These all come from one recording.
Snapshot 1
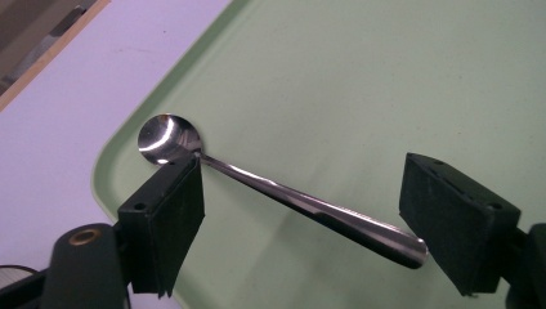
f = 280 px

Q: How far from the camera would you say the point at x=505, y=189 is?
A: 117 millimetres
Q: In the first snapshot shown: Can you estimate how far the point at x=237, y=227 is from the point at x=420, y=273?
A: 88 millimetres
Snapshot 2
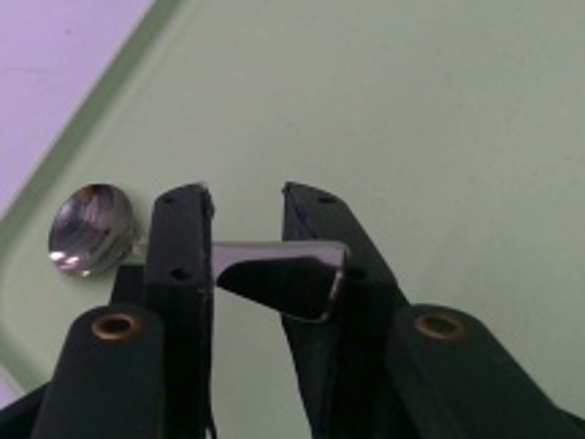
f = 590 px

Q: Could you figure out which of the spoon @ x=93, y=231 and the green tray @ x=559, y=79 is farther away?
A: the spoon
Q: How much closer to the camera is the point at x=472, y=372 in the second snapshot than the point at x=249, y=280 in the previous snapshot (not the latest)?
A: 69 millimetres
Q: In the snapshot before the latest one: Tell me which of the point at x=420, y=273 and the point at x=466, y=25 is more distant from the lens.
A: the point at x=466, y=25
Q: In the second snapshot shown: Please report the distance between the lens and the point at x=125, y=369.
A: 62 millimetres
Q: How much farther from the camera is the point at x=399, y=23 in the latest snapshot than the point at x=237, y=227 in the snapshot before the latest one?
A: 51 millimetres
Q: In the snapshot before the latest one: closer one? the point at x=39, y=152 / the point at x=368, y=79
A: the point at x=368, y=79
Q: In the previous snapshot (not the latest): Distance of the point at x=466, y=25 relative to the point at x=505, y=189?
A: 97 millimetres
